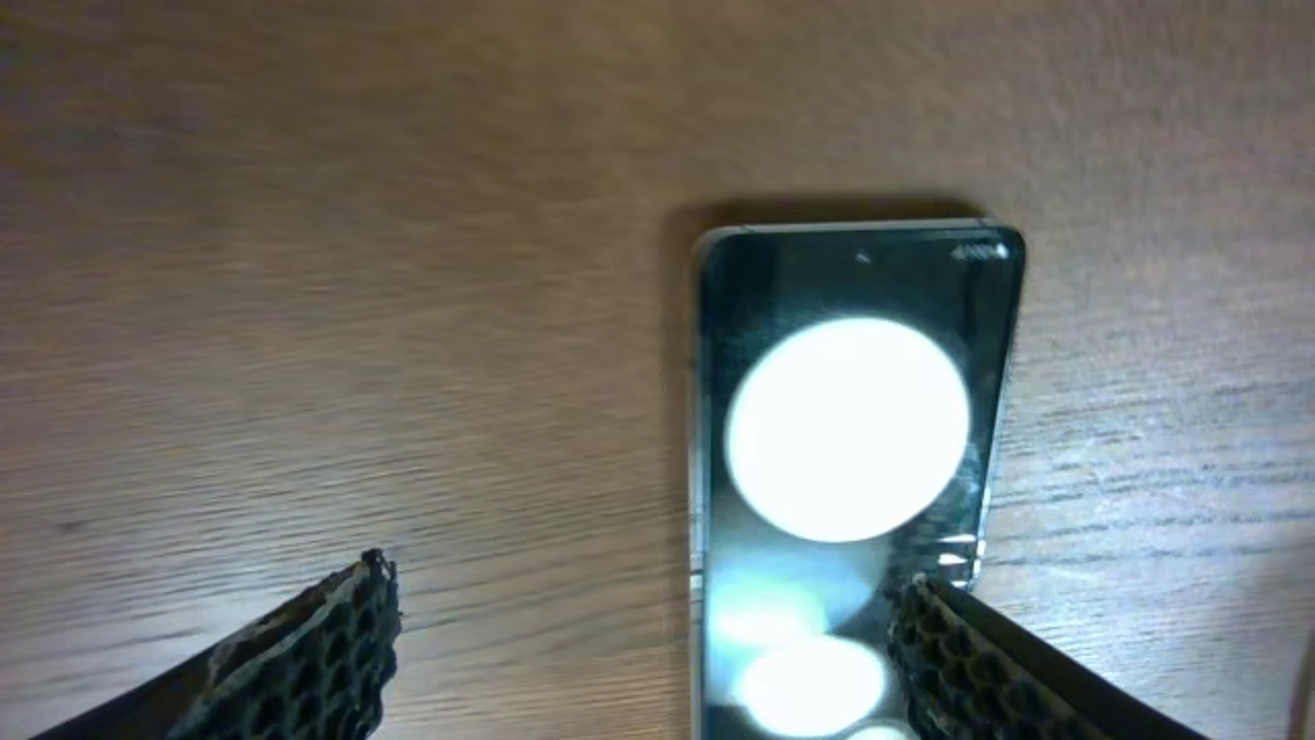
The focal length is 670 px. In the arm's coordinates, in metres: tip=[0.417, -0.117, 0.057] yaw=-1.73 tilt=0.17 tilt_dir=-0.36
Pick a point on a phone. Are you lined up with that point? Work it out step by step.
Phone: pixel (855, 311)
Spot straight below the gripper: (646, 435)
Error right in the picture ≈ 0.045 m
Error up in the picture ≈ 0.031 m
Picture right, in the arm's axes = (cos(yaw), sin(yaw)) = (cos(-1.73), sin(-1.73)) = (-0.159, -0.987)
Picture up, in the arm's axes = (-sin(yaw), cos(yaw)) = (0.987, -0.159)
Move = error right × picture right + error up × picture up = 0.045 × (-0.159, -0.987) + 0.031 × (0.987, -0.159) = (0.023, -0.049) m
Target = tip + move = (0.417, -0.117) + (0.023, -0.049) = (0.440, -0.166) m
Length of the move = √(0.023² + (-0.049)²) = 0.054 m
Lined up (within 0.02 m)? 0.054 ≥ 0.02, so no
